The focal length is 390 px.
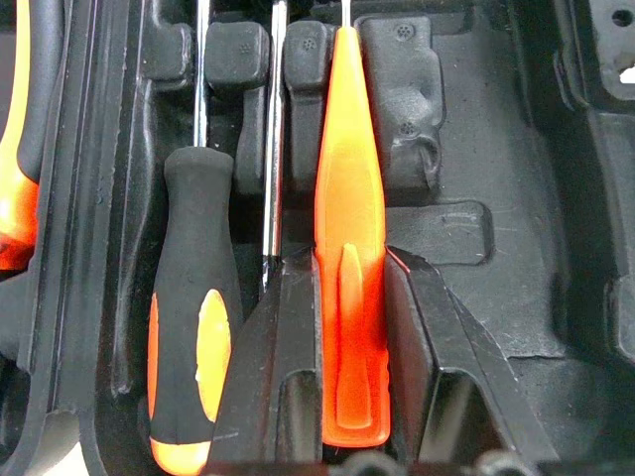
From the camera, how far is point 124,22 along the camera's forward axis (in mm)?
107

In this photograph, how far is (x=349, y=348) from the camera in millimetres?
86

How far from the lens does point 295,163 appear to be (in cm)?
10.5

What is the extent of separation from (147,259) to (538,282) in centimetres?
10.6

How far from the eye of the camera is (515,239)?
110 mm

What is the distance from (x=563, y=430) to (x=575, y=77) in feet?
0.301

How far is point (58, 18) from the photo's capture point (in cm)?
11.4

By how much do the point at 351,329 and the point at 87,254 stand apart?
0.222ft

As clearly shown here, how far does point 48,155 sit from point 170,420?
0.246 feet

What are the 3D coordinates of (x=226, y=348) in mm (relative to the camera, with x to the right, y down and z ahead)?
(-22, 26, 93)

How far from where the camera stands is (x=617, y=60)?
95mm

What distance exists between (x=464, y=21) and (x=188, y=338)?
125 millimetres

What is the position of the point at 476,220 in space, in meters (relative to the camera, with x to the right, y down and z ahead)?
(0.045, -0.005, 0.112)

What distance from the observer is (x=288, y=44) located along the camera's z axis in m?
0.107

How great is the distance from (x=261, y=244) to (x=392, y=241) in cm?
3.7

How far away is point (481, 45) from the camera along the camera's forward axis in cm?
12.1

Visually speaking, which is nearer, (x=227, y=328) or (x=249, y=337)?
(x=249, y=337)

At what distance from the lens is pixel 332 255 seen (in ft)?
0.288

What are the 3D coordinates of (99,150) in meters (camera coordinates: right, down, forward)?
(-0.057, -0.023, 0.102)

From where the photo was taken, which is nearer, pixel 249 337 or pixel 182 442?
pixel 249 337
